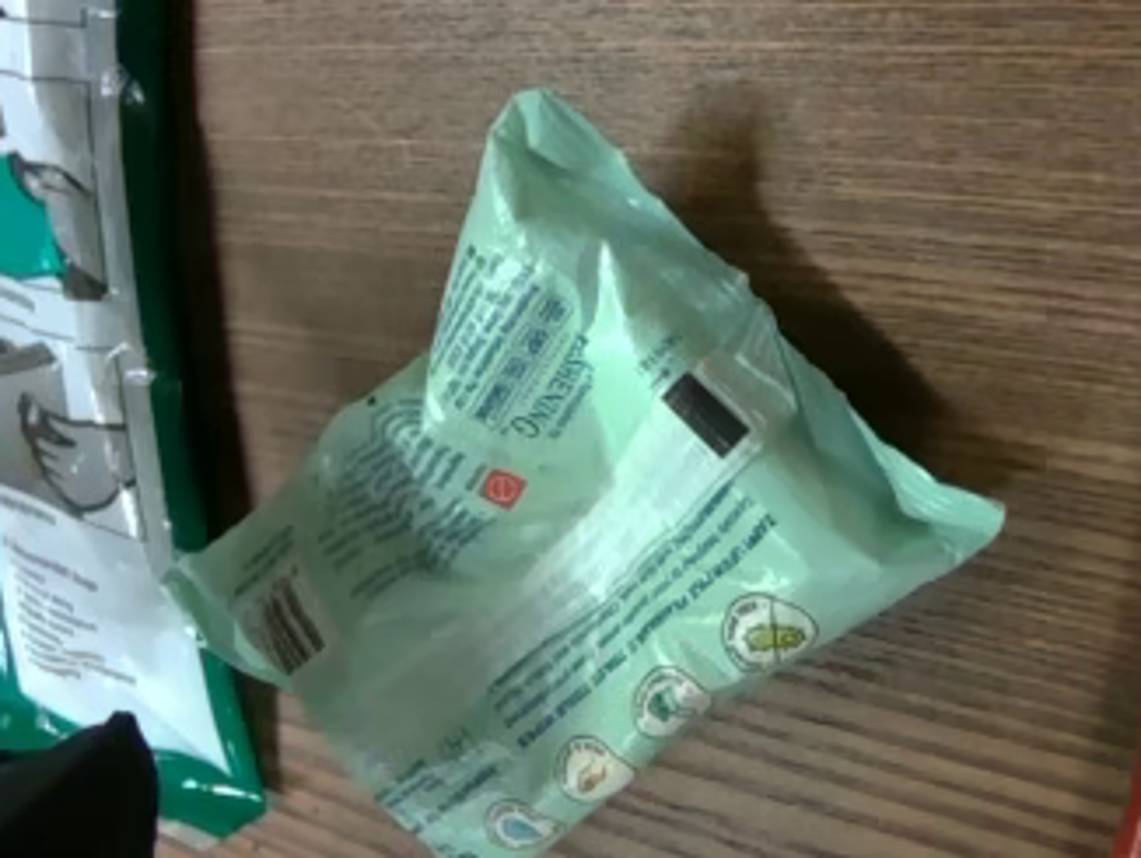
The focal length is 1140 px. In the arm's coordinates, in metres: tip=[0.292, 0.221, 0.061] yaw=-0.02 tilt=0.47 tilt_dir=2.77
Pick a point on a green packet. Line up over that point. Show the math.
Green packet: at (607, 513)
Going straight down, the gripper lands at: (870, 566)
Offset right in the image: about -0.035 m
Offset up in the image: about 0.000 m
Image right, in the arm's axes = (cos(yaw), sin(yaw)) = (cos(-0.02), sin(-0.02)) = (1.000, -0.020)
Image up, in the arm's axes = (-sin(yaw), cos(yaw)) = (0.020, 1.000)
Move = offset right * image right + offset up * image up = -0.035 * (1.000, -0.020) + 0.000 * (0.020, 1.000) = (-0.035, 0.001) m
Goal = tip + move = (0.292, 0.221) + (-0.035, 0.001) = (0.257, 0.222) m
Length of the move = sqrt((-0.035)^2 + 0.001^2) = 0.035 m
Lined up before moving (within 0.02 m)? 0.035 >= 0.02, so no
